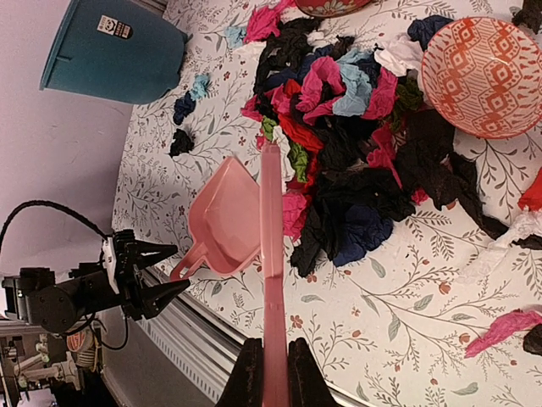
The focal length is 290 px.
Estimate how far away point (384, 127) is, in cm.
26.9
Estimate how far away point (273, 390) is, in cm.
7.0
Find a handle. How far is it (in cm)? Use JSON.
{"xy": [192, 259], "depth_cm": 42.1}
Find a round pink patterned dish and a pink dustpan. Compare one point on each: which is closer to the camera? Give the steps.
Round pink patterned dish: at (483, 64), depth ≈ 20.6 cm
Pink dustpan: at (224, 209), depth ≈ 42.7 cm
Comparison: 20.6 < 42.7
Closer: round pink patterned dish
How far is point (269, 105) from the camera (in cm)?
35.9
